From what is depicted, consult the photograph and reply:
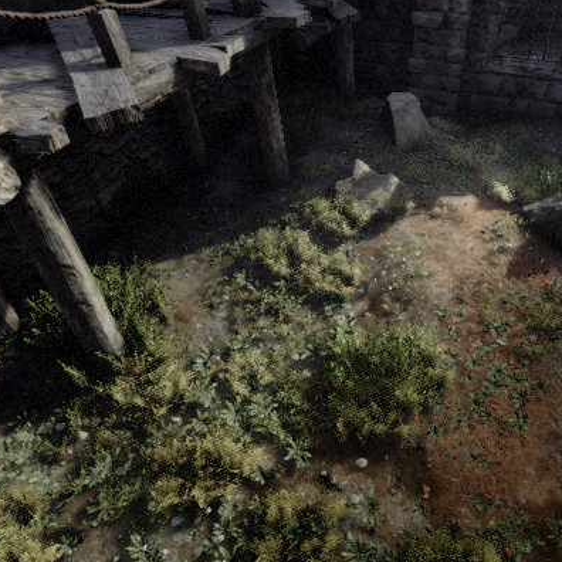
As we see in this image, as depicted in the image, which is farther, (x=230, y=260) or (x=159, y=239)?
(x=159, y=239)

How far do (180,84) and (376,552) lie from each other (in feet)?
18.5

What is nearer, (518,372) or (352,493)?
(352,493)

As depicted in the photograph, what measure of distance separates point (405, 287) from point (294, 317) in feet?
5.13

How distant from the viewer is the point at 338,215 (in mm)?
7510

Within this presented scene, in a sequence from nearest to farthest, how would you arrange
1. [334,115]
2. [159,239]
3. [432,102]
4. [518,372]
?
1. [518,372]
2. [159,239]
3. [334,115]
4. [432,102]

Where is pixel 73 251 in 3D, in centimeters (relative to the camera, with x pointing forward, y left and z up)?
(501, 204, 24)

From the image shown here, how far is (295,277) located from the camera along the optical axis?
21.7 ft

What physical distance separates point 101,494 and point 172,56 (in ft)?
16.2

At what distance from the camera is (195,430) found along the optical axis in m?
5.07

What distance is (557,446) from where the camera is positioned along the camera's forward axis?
13.4ft

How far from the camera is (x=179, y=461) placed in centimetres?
457

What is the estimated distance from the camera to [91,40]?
6.17 meters

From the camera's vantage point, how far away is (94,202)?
8055 mm

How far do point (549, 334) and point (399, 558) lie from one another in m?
3.29

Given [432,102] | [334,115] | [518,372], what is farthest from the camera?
[432,102]

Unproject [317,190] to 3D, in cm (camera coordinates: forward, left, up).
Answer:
(822, -69, 151)

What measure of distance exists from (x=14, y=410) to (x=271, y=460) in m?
3.21

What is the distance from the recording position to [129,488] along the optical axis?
4.61 metres

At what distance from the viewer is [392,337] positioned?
514cm

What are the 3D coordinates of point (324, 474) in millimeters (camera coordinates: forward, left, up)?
(4383, -445, -1984)

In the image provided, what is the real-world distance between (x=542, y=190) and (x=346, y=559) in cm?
670

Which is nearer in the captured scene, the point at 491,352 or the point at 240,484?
the point at 240,484
